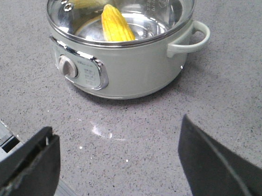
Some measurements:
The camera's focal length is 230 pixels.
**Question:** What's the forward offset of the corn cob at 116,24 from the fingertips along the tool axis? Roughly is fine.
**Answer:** 33 cm.

